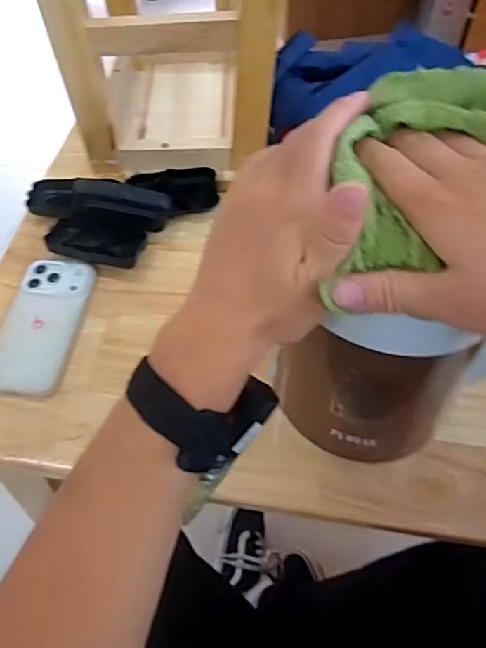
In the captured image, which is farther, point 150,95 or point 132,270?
point 150,95

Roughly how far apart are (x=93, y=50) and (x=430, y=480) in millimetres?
493

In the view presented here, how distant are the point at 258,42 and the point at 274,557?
2.889 ft

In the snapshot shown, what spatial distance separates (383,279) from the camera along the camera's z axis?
0.949 feet

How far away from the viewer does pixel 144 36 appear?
1.688 feet

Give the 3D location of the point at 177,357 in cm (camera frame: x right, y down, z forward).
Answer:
(-3.8, 1.7, 32.3)

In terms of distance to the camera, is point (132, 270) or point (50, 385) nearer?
point (50, 385)

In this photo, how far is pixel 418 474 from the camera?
0.48 metres

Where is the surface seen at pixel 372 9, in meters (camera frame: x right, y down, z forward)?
(0.548, -1.311, 2.171)

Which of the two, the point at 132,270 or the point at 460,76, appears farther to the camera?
the point at 132,270

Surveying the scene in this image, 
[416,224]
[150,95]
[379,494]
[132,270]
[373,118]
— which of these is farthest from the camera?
[150,95]

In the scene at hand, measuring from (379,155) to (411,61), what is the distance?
0.43 m

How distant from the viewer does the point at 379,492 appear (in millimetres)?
476

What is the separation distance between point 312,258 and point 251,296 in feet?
0.14

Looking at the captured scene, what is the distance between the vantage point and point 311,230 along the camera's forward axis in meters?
0.29

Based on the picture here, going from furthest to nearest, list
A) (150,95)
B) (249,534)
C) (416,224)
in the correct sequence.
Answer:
1. (249,534)
2. (150,95)
3. (416,224)

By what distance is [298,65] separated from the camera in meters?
0.69

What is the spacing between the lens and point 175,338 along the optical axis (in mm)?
327

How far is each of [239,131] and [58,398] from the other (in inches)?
13.20

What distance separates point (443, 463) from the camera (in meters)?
0.48

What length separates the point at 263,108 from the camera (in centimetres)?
56.7

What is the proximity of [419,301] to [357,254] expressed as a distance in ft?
0.13

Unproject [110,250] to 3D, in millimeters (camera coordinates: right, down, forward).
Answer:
(-144, -80, 582)
